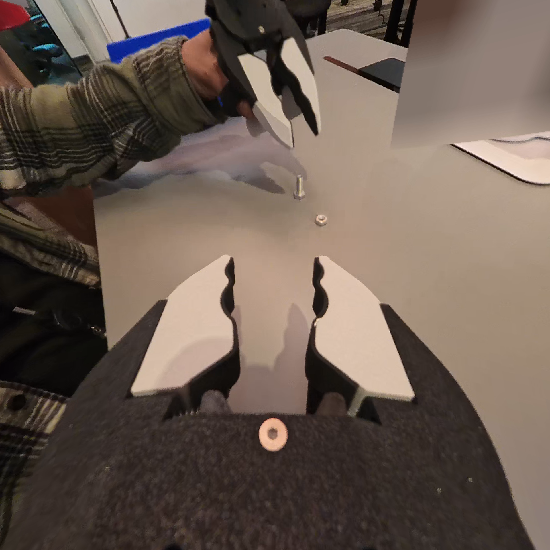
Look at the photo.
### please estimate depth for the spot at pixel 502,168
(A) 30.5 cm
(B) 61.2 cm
A

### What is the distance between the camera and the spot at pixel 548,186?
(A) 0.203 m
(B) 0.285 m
B

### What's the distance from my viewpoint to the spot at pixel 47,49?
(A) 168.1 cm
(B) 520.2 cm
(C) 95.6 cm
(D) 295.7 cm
A

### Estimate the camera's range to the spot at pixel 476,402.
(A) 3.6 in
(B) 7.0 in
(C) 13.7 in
B

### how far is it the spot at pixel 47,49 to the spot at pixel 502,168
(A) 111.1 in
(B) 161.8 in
A

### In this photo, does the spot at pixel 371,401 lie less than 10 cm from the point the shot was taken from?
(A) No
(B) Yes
B

